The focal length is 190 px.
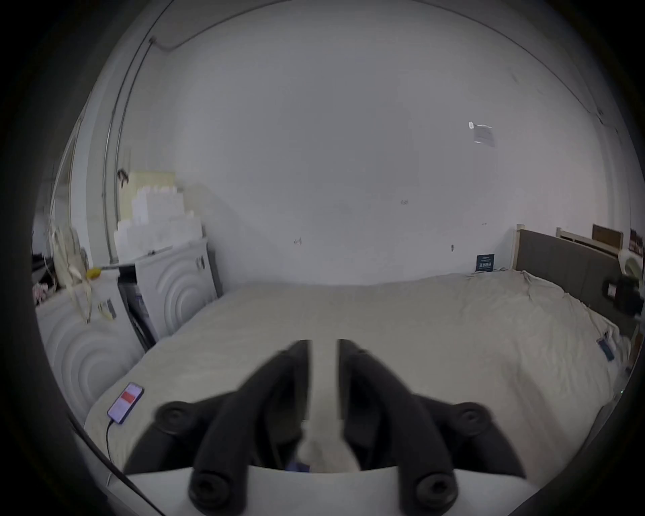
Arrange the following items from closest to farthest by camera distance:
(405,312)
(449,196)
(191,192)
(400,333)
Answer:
(400,333), (405,312), (449,196), (191,192)

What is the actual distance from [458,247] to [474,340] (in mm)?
763

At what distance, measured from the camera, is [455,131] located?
848 mm

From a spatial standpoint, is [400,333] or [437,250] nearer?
[400,333]

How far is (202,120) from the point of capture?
0.989m

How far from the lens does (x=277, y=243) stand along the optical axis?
1166 mm

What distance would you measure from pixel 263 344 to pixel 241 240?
79.5 cm

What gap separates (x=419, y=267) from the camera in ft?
3.612

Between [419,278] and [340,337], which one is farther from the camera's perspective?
[419,278]

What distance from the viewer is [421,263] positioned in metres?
1.093

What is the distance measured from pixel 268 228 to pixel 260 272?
0.304m

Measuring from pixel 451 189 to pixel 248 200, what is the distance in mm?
1280

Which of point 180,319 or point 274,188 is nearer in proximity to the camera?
point 180,319

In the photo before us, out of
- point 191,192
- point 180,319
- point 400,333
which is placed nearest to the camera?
point 400,333

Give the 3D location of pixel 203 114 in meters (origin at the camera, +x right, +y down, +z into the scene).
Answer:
(-0.904, -1.094, 0.973)

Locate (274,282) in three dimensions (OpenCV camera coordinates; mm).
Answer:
(-321, 154, 1231)

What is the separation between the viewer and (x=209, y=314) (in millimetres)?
789

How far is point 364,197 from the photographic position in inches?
40.91

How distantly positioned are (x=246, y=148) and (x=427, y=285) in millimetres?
1380

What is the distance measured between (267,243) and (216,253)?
0.417 m

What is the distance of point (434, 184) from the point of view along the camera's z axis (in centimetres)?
96.6

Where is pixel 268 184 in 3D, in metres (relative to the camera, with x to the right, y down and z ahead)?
(-0.330, -0.454, 1.076)

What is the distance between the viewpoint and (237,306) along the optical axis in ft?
2.921
